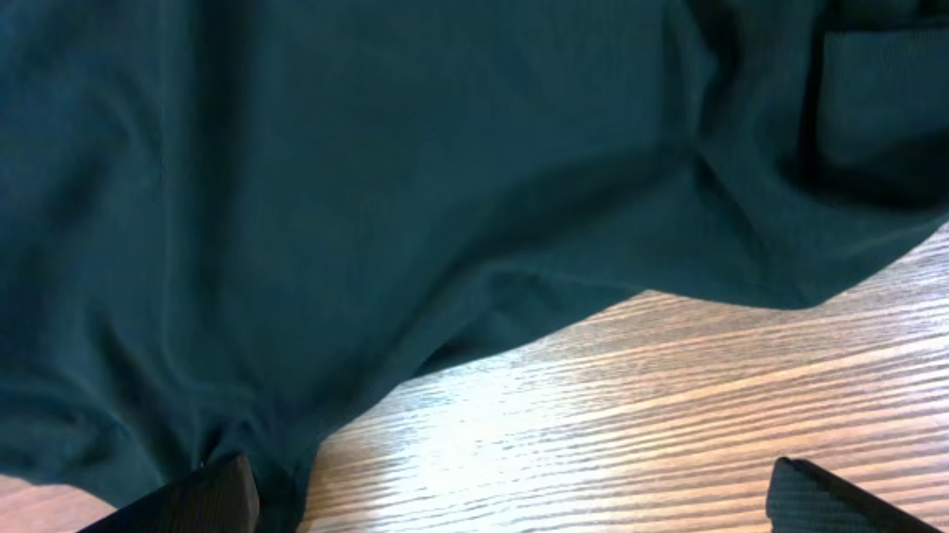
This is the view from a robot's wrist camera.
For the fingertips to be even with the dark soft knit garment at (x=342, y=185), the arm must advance 14.9 cm.
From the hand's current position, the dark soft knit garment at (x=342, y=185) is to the left.
